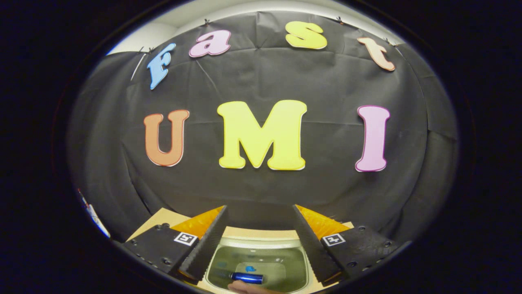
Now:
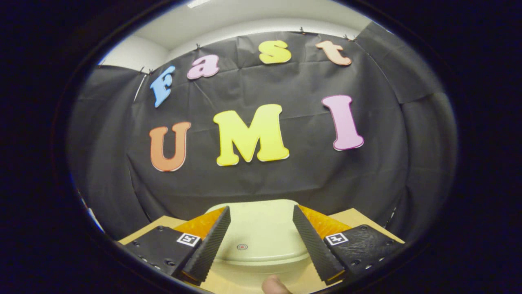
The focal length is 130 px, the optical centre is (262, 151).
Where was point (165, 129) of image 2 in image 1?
[161, 116]
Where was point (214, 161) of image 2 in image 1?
[216, 161]
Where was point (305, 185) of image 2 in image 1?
[313, 200]
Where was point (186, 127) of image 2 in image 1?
[184, 117]
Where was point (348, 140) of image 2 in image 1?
[371, 161]
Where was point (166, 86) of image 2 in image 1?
[164, 66]
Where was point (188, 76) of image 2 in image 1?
[190, 53]
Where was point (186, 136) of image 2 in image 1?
[183, 128]
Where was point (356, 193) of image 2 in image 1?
[358, 211]
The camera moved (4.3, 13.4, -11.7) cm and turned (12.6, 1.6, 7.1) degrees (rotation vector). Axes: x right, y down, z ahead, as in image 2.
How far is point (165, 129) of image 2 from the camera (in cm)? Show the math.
In image 1: (161, 116)
Lens distortion: too large to triangulate
Estimated depth ≈ 61.4 cm
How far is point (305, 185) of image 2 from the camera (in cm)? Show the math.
In image 1: (313, 200)
Lens distortion: too large to triangulate
Estimated depth ≈ 56.1 cm
